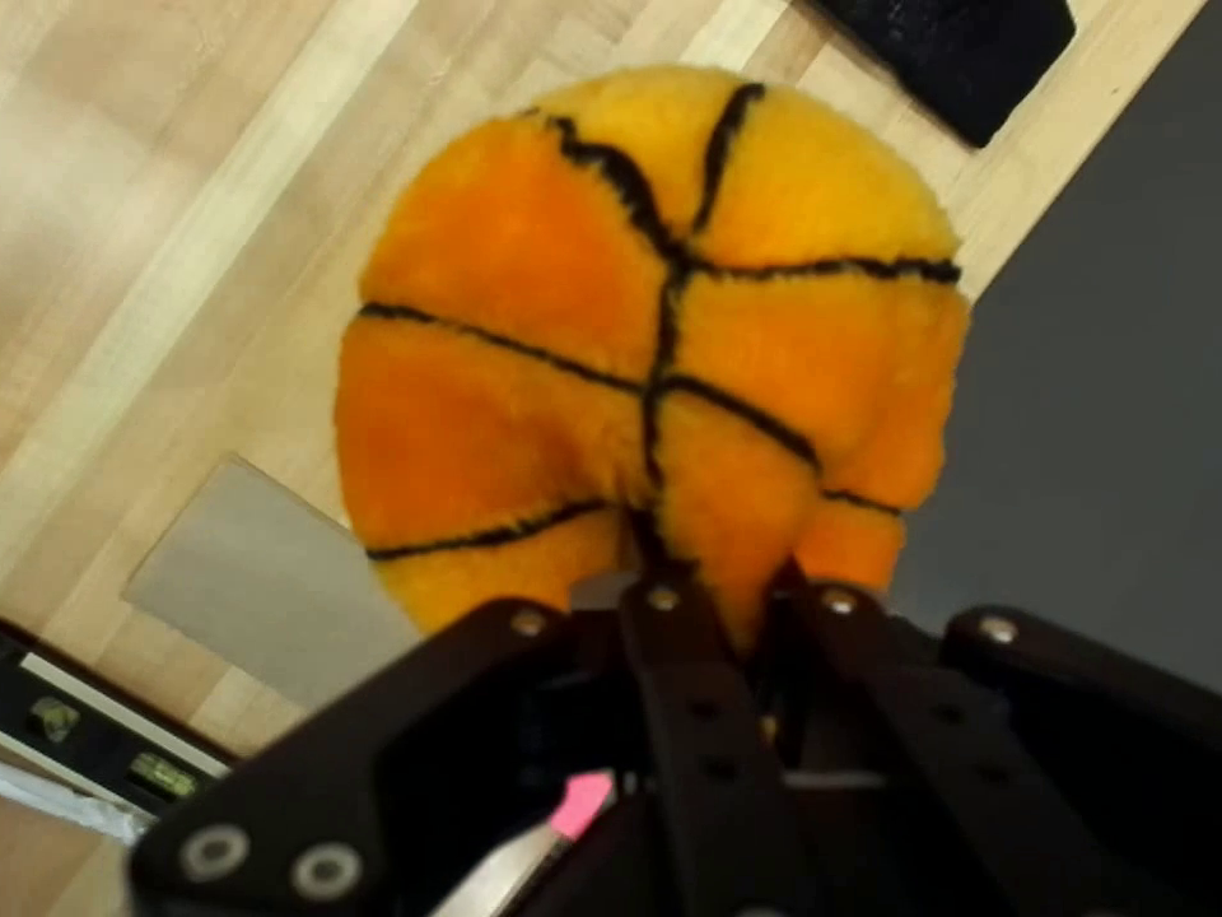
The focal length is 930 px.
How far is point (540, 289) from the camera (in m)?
0.145
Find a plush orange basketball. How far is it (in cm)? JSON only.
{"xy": [658, 329], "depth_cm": 13.8}
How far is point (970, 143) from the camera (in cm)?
45.5
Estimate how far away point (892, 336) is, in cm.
13.9
